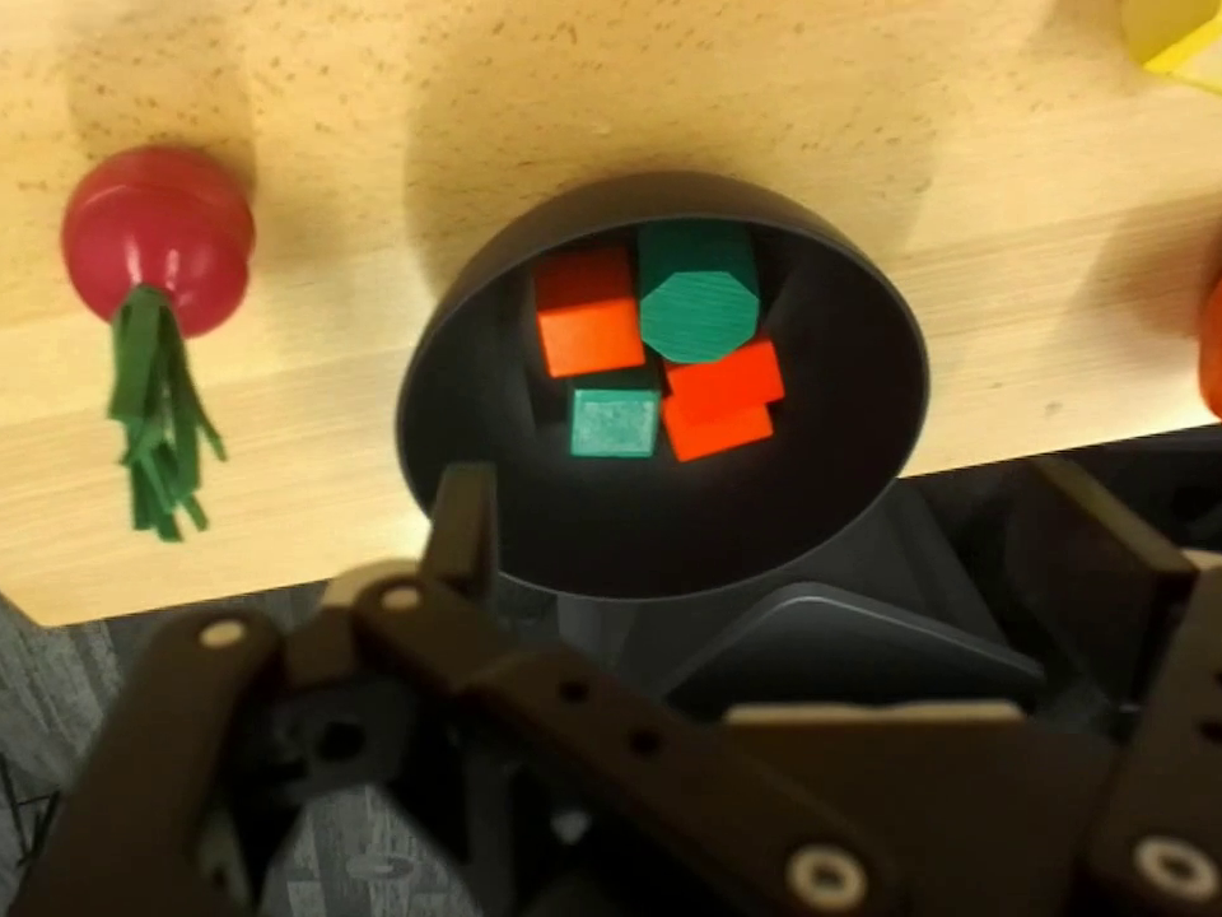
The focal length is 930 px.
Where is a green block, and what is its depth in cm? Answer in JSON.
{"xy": [698, 269], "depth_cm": 28.5}
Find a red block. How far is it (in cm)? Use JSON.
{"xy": [721, 386], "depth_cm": 32.0}
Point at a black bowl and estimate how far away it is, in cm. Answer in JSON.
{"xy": [619, 526], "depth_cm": 37.4}
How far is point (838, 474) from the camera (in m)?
0.34
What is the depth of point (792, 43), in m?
0.28
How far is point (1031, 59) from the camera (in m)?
0.29
